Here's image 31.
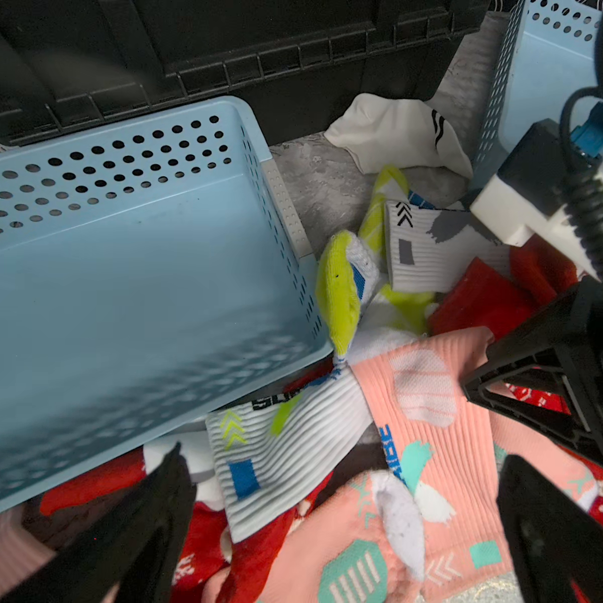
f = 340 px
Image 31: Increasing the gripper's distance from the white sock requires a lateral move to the left.
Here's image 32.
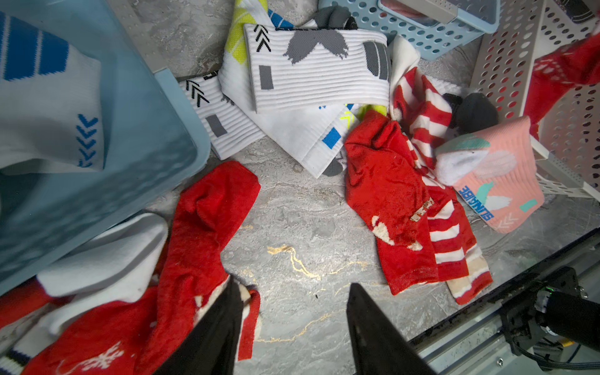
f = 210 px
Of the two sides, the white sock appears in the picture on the left.
